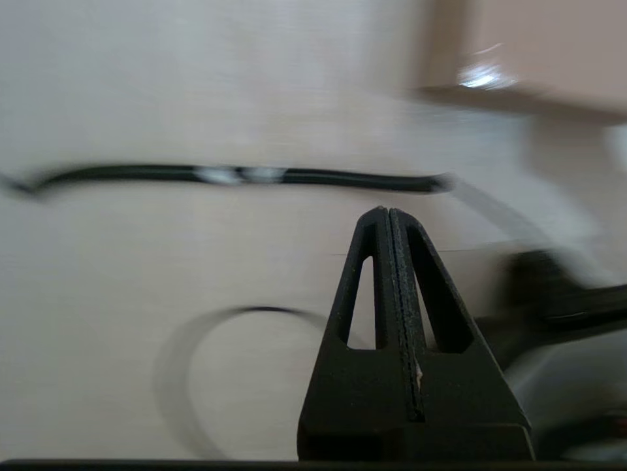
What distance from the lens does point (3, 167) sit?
17.31 inches

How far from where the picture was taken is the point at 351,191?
1.705 feet

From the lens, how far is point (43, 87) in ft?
1.385

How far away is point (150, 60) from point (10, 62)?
119mm

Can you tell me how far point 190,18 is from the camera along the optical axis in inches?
16.68

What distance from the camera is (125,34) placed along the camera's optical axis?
41.9 cm

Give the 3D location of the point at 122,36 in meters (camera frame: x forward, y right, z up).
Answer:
(0.419, -0.181, 0.189)

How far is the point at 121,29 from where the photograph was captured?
417 mm

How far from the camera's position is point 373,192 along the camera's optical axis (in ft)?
1.709

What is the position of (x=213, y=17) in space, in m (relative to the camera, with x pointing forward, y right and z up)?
(0.427, -0.098, 0.214)

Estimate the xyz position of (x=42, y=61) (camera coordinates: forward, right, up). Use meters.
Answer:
(0.415, -0.251, 0.162)

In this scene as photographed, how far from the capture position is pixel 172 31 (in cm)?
42.4

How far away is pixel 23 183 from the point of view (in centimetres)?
44.8

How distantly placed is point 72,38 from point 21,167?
0.446ft
